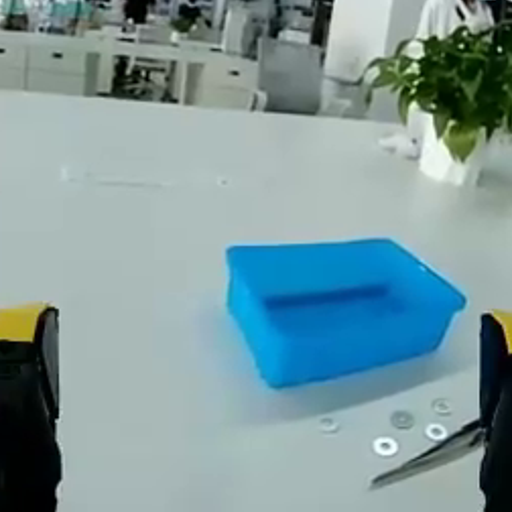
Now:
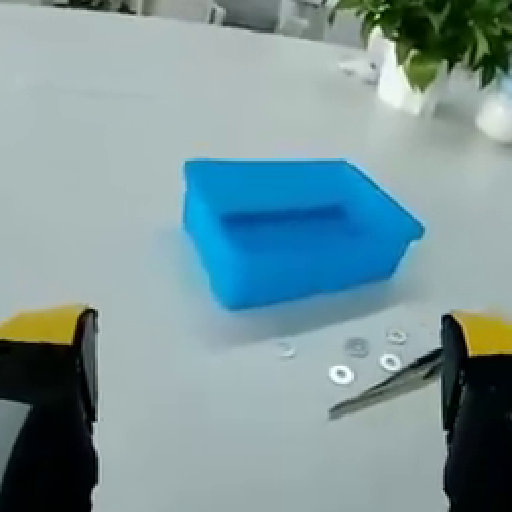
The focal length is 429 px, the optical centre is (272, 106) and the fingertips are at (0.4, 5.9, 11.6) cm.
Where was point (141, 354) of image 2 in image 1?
[183, 429]
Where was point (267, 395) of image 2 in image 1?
[310, 467]
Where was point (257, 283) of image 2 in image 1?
[300, 362]
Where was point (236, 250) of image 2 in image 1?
[280, 332]
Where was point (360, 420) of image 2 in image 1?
[404, 488]
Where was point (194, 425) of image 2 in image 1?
[235, 495]
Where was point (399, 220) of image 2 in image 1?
[442, 293]
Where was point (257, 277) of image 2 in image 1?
[300, 356]
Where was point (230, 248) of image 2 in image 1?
[274, 330]
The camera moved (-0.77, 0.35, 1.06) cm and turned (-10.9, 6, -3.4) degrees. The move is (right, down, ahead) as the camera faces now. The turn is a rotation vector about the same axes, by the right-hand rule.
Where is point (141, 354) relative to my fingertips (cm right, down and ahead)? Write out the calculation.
In image 1: (183, 429)
Lens distortion: too large to triangulate
Estimated depth ≈ 21.3 cm
Right of the camera ≈ -7.7 cm
Down from the camera ≈ 14.6 cm
Offset = (right, down, depth) - fingertips = (-7.7, 14.6, 21.3) - (0.4, 5.9, 11.6) = (-8.1, 8.7, 9.7) cm
Would the fingertips close on that exact spot? no
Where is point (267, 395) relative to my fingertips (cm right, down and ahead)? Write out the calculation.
In image 1: (310, 467)
Lens distortion: too large to triangulate
Estimated depth ≈ 20.7 cm
Right of the camera ≈ -0.3 cm
Down from the camera ≈ 16.7 cm
Offset = (right, down, depth) - fingertips = (-0.3, 16.7, 20.7) - (0.4, 5.9, 11.6) = (-0.7, 10.8, 9.1) cm
Would the fingertips close on that exact spot? no
